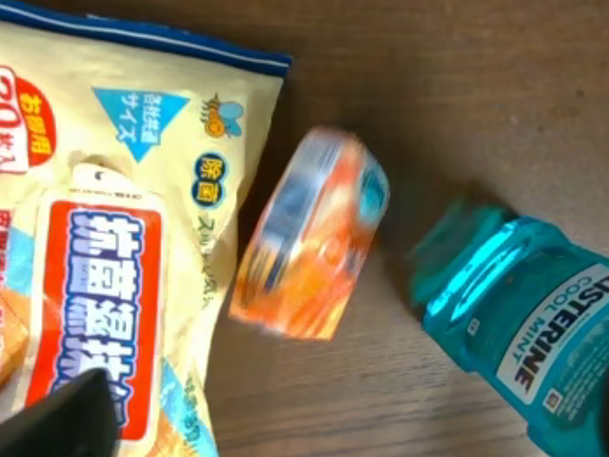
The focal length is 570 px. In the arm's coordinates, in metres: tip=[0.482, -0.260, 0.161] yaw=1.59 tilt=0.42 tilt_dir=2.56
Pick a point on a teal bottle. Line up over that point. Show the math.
Teal bottle: at (541, 310)
Spot straight below the gripper: (278, 251)
Offset right in the picture ≈ 0.094 m
Offset up in the picture ≈ -0.020 m
Picture right, in the arm's axes = (cos(yaw), sin(yaw)) = (cos(1.59), sin(1.59)) = (-0.019, 1.000)
Picture up, in the arm's axes = (-sin(yaw), cos(yaw)) = (-1.000, -0.019)
Move = offset right * picture right + offset up * picture up = 0.094 * (-0.019, 1.000) + (-0.020) * (-1.000, -0.019) = (0.018, 0.094) m
Target = tip + move = (0.482, -0.260) + (0.018, 0.094) = (0.500, -0.166) m
Distance to move = sqrt(0.018^2 + 0.094^2) = 0.096 m
Lined up before moving (within 0.02 m)? 0.096 >= 0.02, so no
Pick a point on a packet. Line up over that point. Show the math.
Packet: at (83, 175)
Spot straight below the gripper: (278, 251)
Offset right in the picture ≈ -0.068 m
Offset up in the picture ≈ 0.027 m
Picture right, in the arm's axes = (cos(yaw), sin(yaw)) = (cos(1.59), sin(1.59)) = (-0.019, 1.000)
Picture up, in the arm's axes = (-sin(yaw), cos(yaw)) = (-1.000, -0.019)
Move = offset right * picture right + offset up * picture up = -0.068 * (-0.019, 1.000) + 0.027 * (-1.000, -0.019) = (-0.026, -0.069) m
Target = tip + move = (0.482, -0.260) + (-0.026, -0.069) = (0.456, -0.329) m
Distance to move = sqrt((-0.026)^2 + (-0.069)^2) = 0.074 m
Lined up before moving (within 0.02 m)? 0.074 >= 0.02, so no
